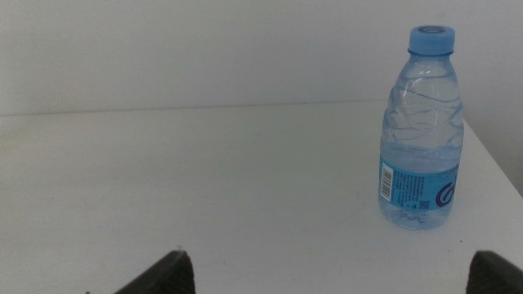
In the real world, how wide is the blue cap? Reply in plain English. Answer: Just about 3.0 cm.
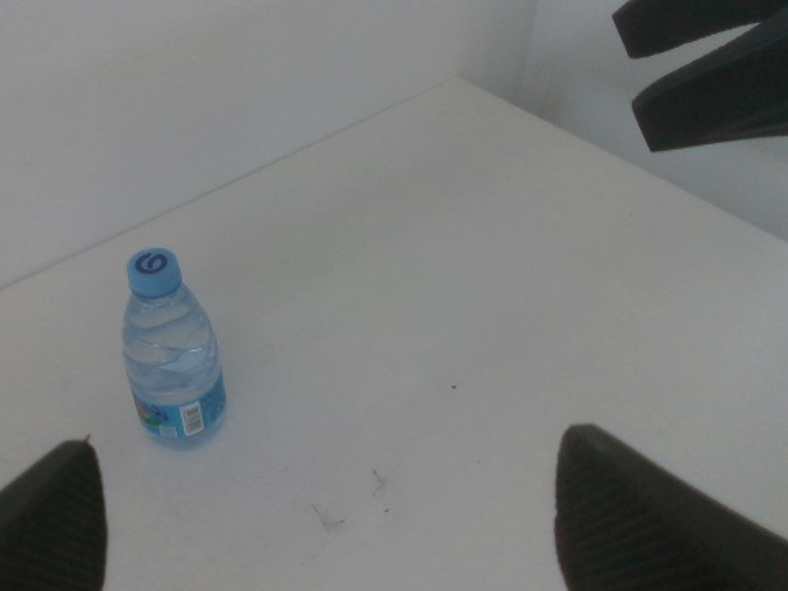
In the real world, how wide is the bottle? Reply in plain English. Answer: Just about 6.1 cm.
